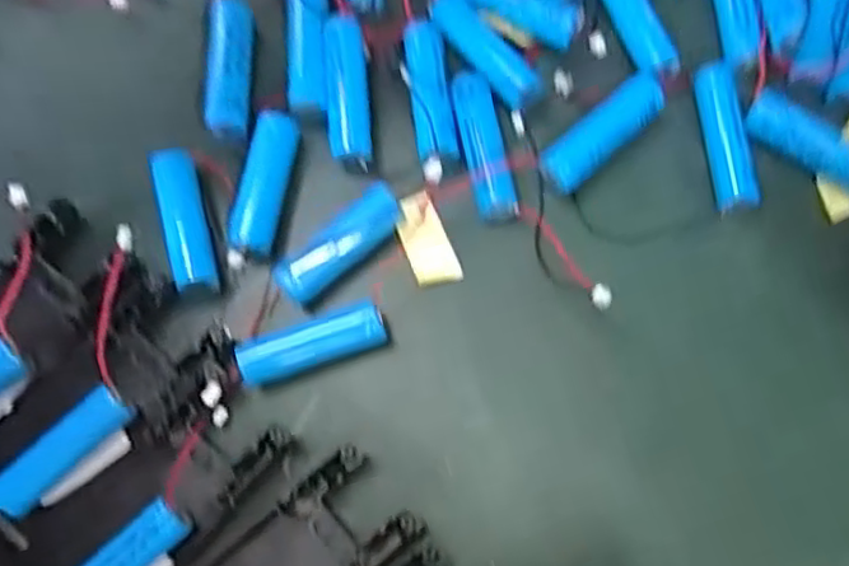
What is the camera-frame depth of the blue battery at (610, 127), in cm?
27.6
